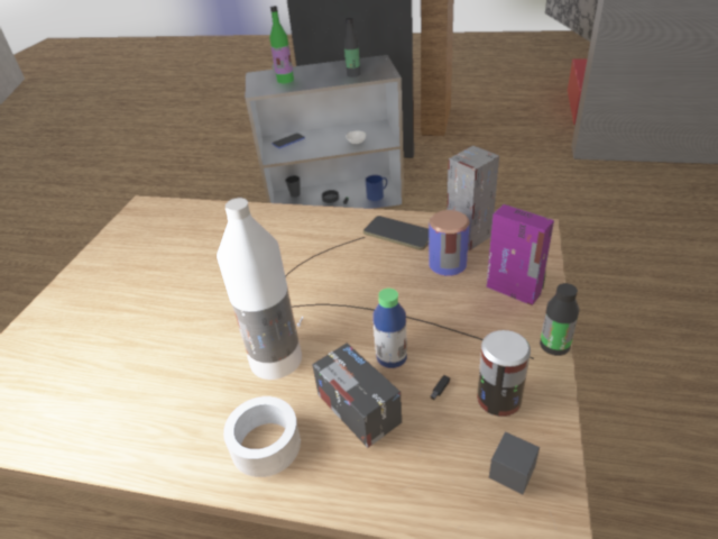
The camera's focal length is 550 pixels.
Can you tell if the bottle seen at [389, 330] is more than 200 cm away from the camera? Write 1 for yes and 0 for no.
0
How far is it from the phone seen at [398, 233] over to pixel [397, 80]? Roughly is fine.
137 cm
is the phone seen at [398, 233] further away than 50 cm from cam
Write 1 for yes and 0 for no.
1
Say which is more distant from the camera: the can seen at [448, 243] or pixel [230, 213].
the can seen at [448, 243]
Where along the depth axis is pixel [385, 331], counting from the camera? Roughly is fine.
84 cm
